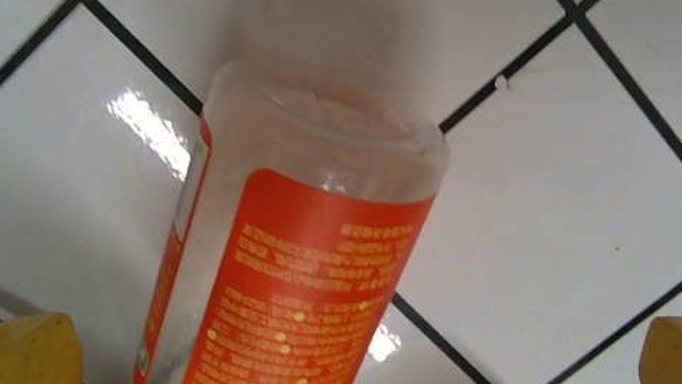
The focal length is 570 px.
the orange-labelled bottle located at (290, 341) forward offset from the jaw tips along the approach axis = 2.0 cm
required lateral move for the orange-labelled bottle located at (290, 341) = left
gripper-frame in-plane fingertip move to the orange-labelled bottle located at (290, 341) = left 1.5 cm; down 2.1 cm
